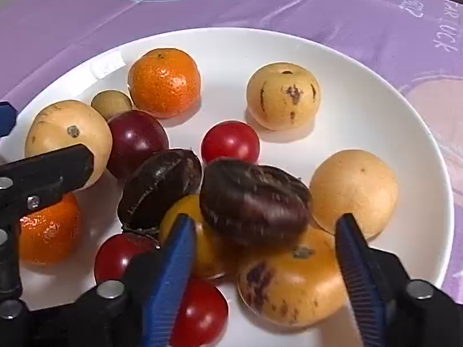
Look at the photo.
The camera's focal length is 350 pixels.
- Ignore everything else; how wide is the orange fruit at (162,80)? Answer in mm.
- I'd put it at 46 mm.
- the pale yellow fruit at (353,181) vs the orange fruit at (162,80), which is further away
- The orange fruit is farther.
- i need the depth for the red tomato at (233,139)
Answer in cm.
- It's about 18.3 cm away.
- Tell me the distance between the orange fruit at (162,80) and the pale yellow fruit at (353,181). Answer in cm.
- roughly 12.6 cm
